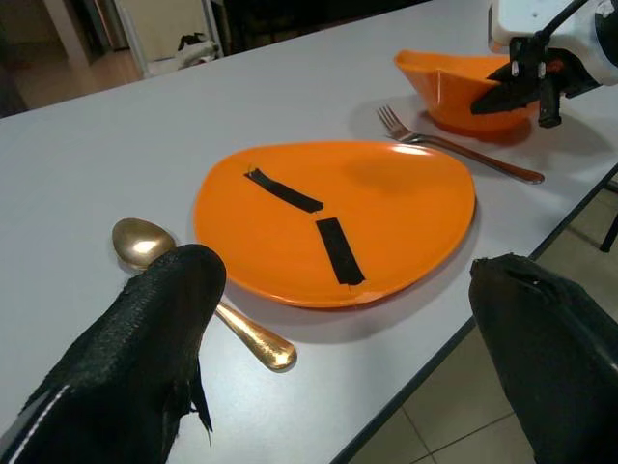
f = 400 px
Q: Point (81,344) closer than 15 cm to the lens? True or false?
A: true
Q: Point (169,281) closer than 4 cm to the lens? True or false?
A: false
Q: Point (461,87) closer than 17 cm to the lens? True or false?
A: false
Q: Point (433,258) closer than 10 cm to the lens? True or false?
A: false
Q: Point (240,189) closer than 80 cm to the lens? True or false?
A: true
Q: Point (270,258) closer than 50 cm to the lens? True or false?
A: true
